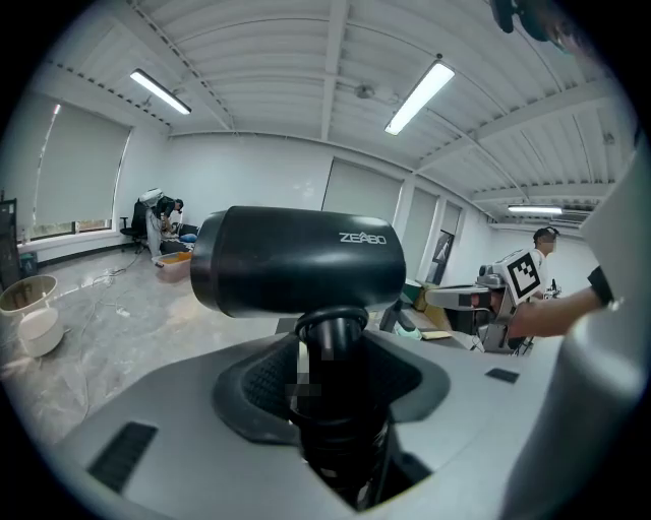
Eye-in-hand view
Operator: Depth check: is the spot at pixel (198, 314) in front of the spot at pixel (281, 178) from the camera's point of view?
Robot: yep
Operator: I want to know how far the spot at pixel (418, 209) is from the camera. Give it in m. Just the number.
Robot: 2.94
Operator: Give the depth of the spot at pixel (334, 197) relative to the camera. Give it in m. Just the number.
Robot: 2.83
